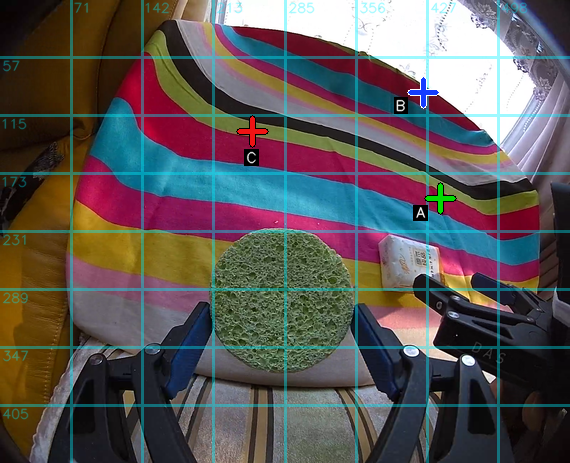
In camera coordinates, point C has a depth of 281 mm.
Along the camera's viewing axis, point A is 307 mm out.
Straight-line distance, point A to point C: 331 mm.
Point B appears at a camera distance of 388 mm.
